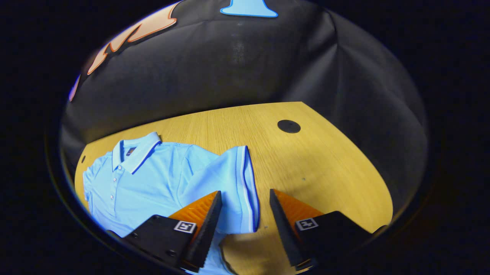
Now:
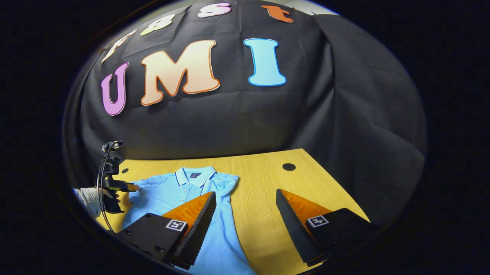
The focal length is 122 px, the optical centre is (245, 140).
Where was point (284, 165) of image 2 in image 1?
[279, 123]
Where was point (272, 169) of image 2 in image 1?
[260, 129]
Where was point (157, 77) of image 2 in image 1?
out of view
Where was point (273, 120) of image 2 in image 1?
[258, 56]
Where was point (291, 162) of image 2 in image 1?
[290, 118]
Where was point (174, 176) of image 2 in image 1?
[111, 156]
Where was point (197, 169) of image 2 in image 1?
[136, 141]
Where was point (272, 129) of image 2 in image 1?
[256, 70]
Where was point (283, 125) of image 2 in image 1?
[273, 65]
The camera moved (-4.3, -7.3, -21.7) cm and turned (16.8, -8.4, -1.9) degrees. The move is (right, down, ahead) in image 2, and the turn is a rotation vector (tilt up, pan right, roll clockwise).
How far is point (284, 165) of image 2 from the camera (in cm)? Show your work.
Match in image 1: (279, 123)
Lens distortion: too large to triangulate
Estimated depth ≈ 46.9 cm
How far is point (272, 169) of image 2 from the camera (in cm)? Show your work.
Match in image 1: (260, 129)
Lens distortion: too large to triangulate
Estimated depth ≈ 45.6 cm
